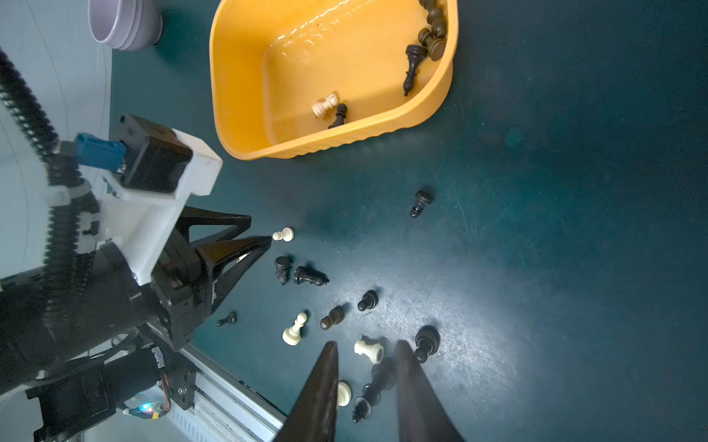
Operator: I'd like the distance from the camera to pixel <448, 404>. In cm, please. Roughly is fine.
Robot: 23 cm
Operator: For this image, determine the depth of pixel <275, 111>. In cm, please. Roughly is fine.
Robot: 31 cm
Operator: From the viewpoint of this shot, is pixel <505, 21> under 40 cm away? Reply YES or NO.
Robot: YES
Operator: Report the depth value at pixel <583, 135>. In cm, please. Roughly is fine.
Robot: 18 cm
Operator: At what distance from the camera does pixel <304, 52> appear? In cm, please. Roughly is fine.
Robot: 29 cm
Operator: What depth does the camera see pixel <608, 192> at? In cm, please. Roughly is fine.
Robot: 18 cm
